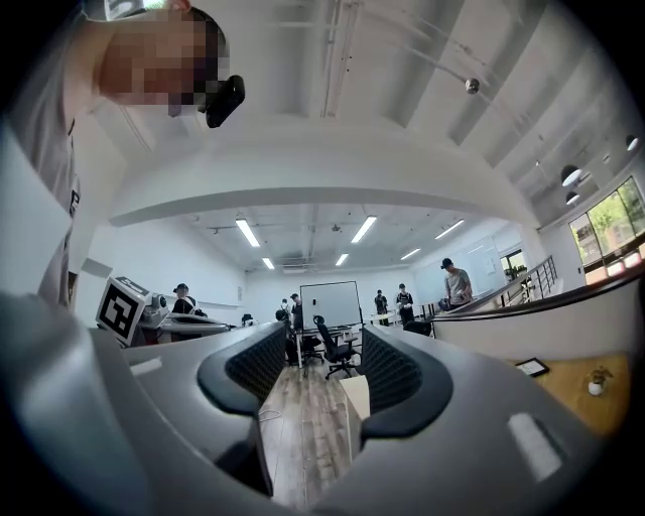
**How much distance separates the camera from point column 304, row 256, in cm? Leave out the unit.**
614.4

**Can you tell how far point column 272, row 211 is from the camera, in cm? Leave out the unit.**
354.1

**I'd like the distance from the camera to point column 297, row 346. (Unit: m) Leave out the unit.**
2.927

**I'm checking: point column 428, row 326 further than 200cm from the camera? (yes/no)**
No.

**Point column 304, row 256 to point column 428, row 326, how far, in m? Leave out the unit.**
5.357

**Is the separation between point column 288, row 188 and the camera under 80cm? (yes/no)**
No.

